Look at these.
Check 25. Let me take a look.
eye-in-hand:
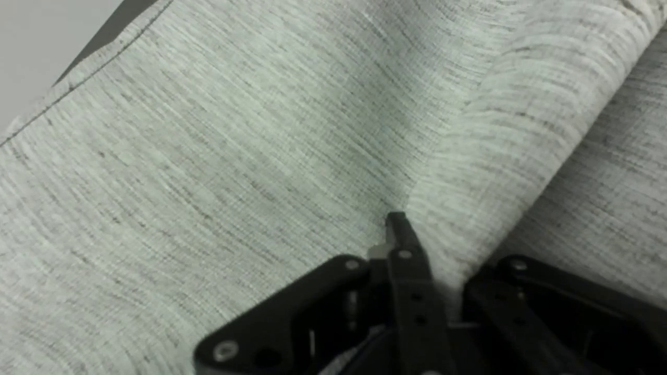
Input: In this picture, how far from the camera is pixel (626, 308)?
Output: About 0.099 metres
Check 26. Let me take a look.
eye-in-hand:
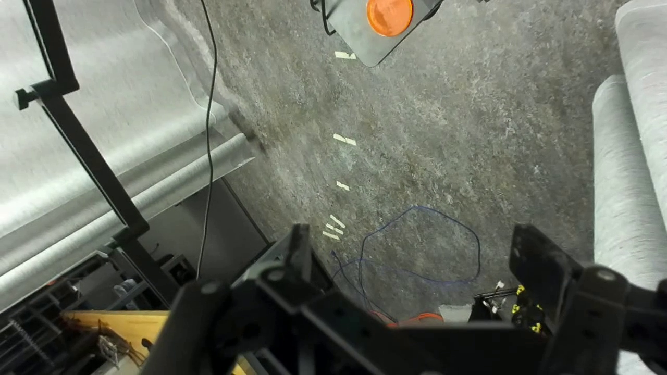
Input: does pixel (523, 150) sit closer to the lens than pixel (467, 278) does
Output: Yes
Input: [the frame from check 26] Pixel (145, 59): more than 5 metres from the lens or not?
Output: No
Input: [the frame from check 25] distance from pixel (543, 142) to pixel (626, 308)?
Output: About 0.051 metres
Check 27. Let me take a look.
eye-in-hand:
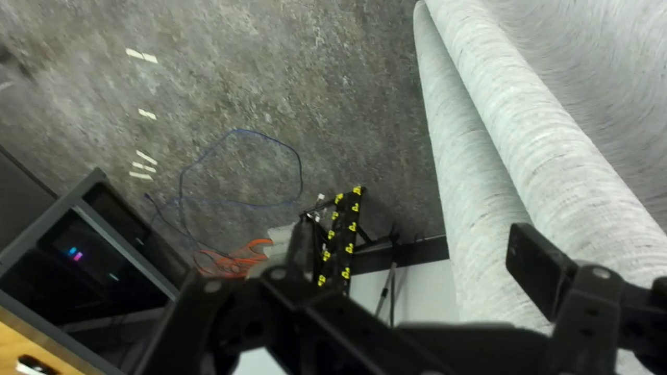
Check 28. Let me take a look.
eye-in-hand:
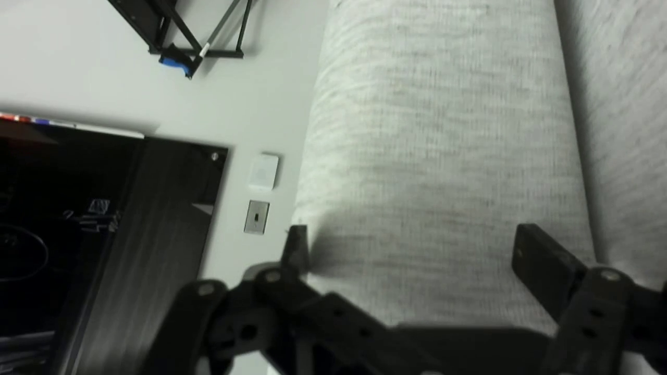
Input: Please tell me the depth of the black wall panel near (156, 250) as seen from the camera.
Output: About 1.298 metres
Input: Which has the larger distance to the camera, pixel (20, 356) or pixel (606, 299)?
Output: Pixel (20, 356)
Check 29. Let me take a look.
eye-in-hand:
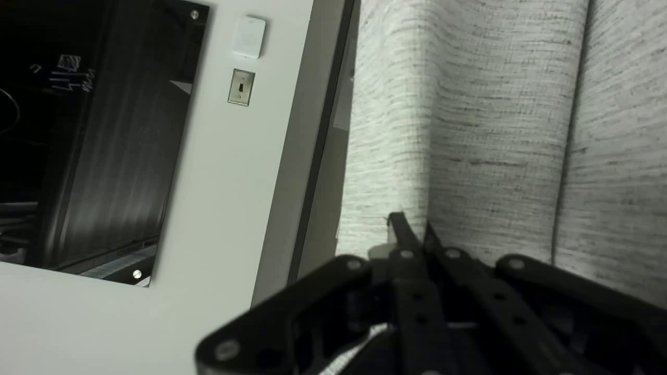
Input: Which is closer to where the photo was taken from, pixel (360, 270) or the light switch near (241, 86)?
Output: Pixel (360, 270)
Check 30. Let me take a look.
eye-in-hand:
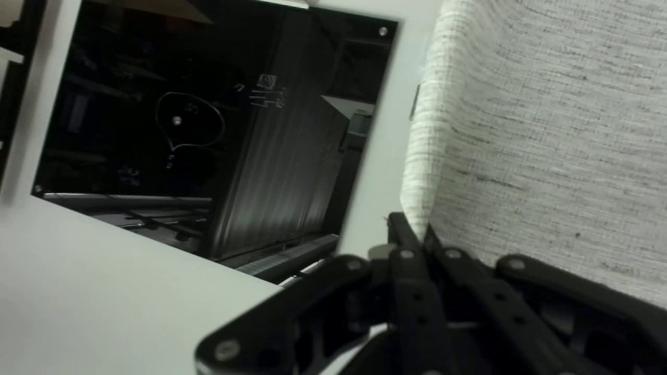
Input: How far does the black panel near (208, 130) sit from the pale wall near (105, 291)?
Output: About 0.713 metres
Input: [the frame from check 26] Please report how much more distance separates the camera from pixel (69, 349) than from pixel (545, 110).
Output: About 2.026 metres
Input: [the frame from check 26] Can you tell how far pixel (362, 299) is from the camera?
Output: About 2.617 metres
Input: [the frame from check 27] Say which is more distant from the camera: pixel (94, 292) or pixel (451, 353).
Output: Pixel (94, 292)
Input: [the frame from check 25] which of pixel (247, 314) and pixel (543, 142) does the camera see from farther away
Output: Pixel (543, 142)
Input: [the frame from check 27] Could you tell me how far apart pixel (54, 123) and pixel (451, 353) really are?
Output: About 2.459 metres
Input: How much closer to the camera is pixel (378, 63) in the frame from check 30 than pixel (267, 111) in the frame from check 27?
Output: 0.424 metres
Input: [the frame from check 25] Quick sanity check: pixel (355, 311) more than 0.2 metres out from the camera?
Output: No
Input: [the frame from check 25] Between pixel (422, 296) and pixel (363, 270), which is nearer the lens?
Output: Pixel (422, 296)
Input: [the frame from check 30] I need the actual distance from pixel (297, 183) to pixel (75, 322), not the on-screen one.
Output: About 1.004 metres
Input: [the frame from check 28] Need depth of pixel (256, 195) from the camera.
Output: About 1.360 metres
